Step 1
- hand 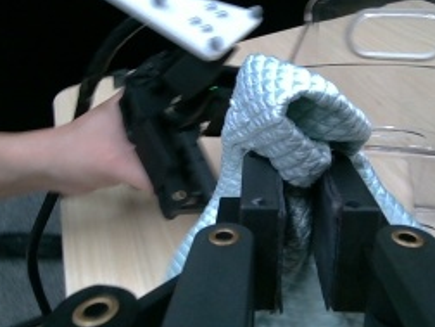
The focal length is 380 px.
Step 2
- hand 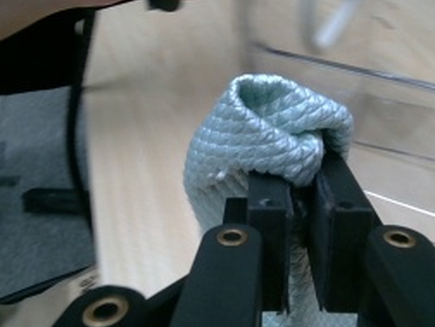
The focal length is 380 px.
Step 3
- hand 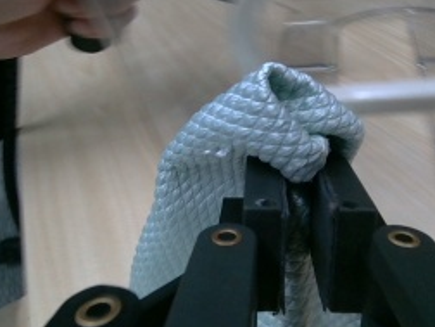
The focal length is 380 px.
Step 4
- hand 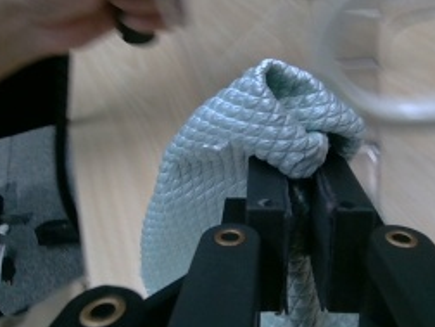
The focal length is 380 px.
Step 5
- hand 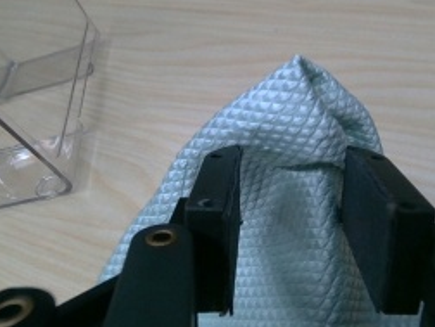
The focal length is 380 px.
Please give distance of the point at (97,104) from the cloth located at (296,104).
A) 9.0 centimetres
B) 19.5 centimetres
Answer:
B
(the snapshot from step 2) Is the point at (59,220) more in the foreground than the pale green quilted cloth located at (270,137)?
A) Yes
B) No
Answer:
B
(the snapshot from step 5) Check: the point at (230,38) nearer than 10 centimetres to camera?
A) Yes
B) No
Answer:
B
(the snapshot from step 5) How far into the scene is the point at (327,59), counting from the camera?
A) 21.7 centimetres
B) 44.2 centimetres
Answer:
A
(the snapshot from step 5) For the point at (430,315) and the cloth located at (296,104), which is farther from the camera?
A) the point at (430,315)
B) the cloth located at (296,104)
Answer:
B
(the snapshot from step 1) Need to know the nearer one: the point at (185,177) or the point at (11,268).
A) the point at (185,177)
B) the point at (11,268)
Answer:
A
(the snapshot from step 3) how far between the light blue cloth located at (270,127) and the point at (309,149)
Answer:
1.1 centimetres
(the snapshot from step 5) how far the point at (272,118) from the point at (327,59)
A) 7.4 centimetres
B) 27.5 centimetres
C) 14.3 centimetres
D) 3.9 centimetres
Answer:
C
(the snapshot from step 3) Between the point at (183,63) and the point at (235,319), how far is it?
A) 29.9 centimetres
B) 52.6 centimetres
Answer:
A
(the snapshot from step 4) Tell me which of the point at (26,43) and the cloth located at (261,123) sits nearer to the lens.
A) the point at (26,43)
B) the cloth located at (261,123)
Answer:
B
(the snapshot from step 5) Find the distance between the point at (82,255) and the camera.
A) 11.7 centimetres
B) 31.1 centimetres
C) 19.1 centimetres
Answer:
C
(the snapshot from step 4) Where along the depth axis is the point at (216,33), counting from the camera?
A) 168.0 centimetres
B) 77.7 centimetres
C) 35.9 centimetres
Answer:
C
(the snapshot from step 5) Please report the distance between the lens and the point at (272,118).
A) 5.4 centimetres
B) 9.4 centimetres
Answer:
B
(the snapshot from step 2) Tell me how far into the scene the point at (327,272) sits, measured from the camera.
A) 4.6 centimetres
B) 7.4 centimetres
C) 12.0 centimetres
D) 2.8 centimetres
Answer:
B
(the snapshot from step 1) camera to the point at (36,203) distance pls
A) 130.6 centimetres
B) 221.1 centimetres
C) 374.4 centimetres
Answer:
A
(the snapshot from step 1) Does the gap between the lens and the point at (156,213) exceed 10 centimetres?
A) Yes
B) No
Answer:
A
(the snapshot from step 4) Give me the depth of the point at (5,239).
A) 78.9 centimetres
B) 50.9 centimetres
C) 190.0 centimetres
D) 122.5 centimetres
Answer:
D
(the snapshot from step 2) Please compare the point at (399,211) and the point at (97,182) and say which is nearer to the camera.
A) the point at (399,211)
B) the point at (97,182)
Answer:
A
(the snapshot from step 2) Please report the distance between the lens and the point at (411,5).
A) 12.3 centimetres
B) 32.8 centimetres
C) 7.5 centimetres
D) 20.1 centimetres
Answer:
B
